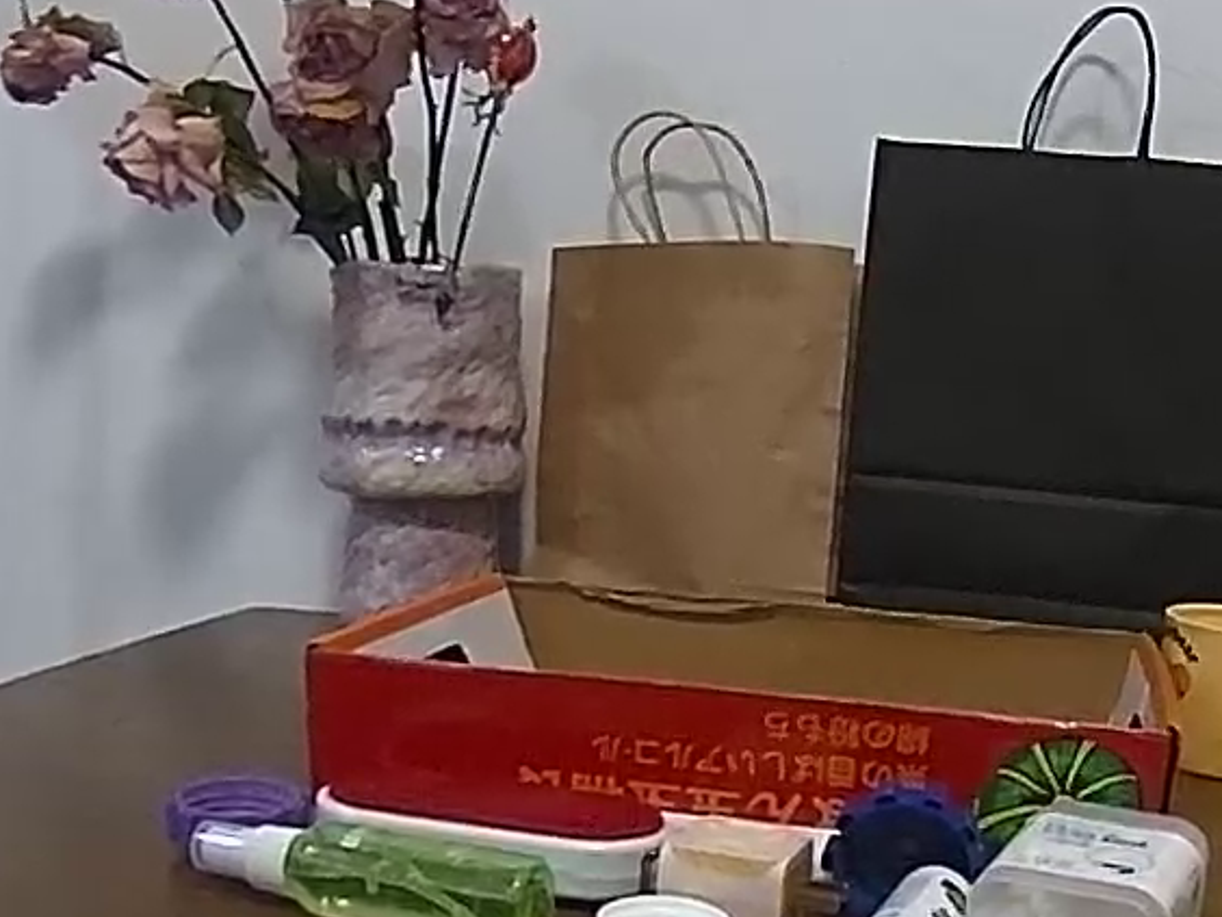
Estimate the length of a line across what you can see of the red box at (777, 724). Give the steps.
Real span ≈ 32.4 cm
Endpoints: (306, 686), (1172, 756)
Span in the image = √((1172 − 306)² + (756 − 686)²) = 869 px
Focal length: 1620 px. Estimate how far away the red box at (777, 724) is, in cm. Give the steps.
Depth = focal length × real span ÷ span in the image = 1620 × 32.4 ÷ 869 = 60.4 cm
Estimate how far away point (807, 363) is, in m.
0.964
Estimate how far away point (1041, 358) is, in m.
0.892
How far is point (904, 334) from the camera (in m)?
0.909
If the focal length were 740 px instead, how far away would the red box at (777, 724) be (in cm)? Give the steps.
Depth = focal length × real span ÷ span in the image = 740 × 32.4 ÷ 869 = 27.6 cm
